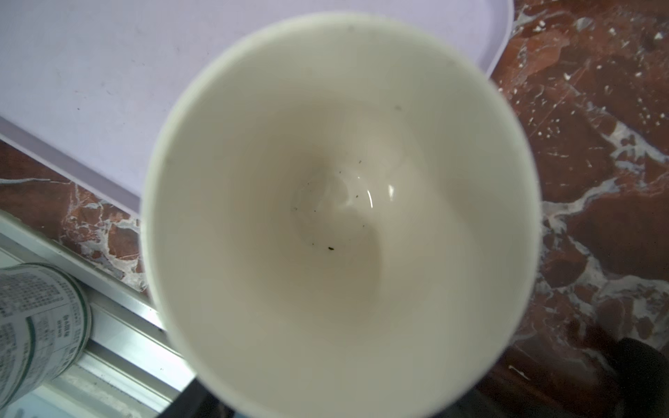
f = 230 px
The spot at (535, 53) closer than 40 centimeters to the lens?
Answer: Yes.
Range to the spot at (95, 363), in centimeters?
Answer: 16.1
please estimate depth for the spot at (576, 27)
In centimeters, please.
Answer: 15.0
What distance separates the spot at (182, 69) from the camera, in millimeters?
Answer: 149
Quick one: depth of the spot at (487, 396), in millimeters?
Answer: 161
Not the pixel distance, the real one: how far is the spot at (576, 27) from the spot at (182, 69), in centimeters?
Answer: 25.2
